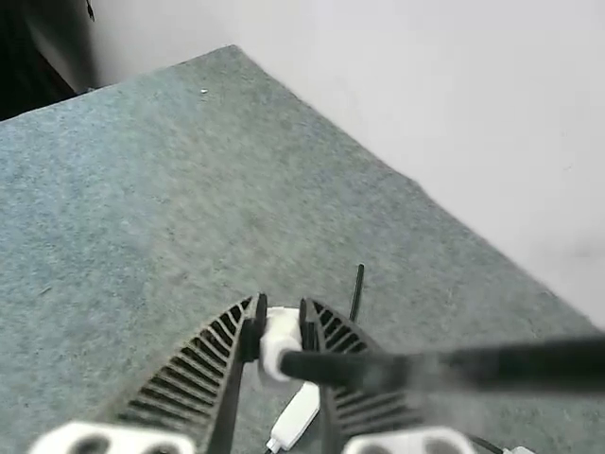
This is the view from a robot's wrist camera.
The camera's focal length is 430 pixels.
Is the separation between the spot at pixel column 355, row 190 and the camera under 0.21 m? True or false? false
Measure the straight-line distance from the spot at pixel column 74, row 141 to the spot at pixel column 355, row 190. 0.344 m
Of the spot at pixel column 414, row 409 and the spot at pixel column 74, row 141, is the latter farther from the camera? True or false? true
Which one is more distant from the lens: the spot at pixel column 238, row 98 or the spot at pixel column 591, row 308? the spot at pixel column 238, row 98
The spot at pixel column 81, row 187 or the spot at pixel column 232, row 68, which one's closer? the spot at pixel column 81, row 187
